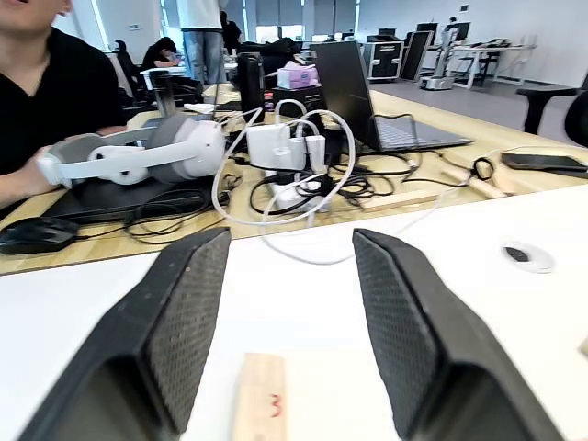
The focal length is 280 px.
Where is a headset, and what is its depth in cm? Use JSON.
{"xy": [180, 151], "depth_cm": 42.2}
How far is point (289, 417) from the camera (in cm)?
18.2
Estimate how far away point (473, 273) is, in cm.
28.1
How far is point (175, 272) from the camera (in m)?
0.064
